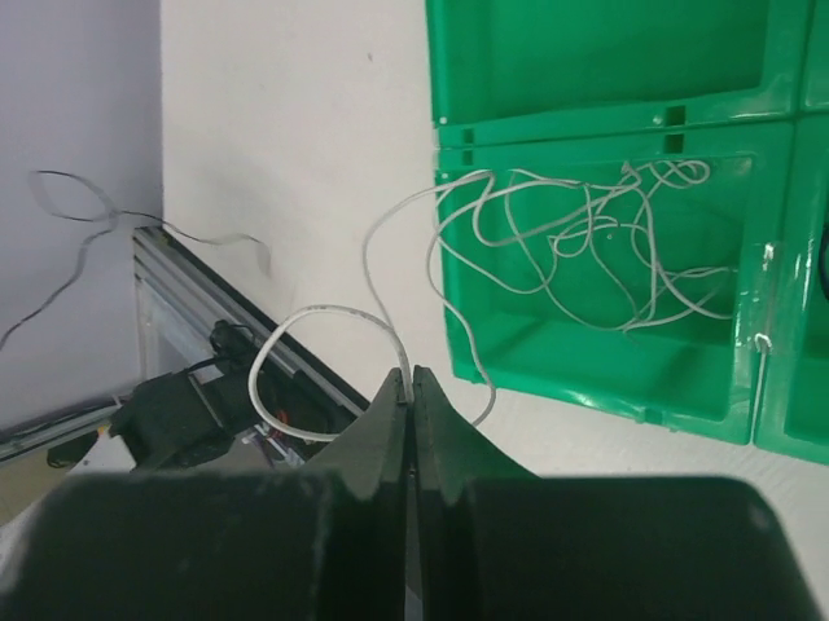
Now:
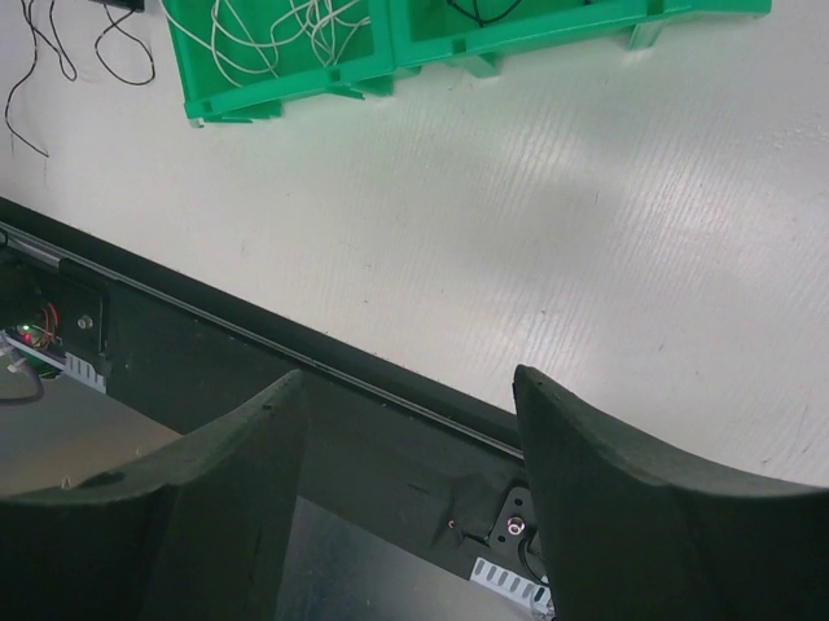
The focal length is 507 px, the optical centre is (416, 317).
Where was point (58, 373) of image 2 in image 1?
[282, 459]
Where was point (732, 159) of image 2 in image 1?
out of view
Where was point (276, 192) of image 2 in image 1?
[524, 403]
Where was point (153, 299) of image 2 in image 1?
hidden
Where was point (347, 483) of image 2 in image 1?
out of view
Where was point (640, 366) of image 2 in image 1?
out of view
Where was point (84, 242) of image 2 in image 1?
[319, 367]
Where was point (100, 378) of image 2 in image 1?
hidden
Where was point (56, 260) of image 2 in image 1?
[291, 372]
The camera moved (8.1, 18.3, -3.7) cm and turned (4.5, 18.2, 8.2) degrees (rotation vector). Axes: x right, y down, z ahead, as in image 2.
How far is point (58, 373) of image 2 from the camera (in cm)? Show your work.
Match in image 1: (282, 459)
Lens distortion: small
With the camera's turn undone = (282, 459) rotated by (-4.5, -18.2, -8.2) degrees = (110, 562)
Disparity in y = 562 - 373 = 189 px
Pixels from centre = 562 - 317 = 245 px
Depth = (focal length * move down - pixels from centre * move ahead) / disparity = (507 * 18.3 - 245 * (-3.7)) / 189 = (9278.1 - (-906.5)) / 189 = 10184.6 / 189 = 53.9 cm
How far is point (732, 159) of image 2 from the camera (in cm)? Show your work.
Match in image 1: out of view, so can't triangulate
Estimated depth: about 28.8 cm
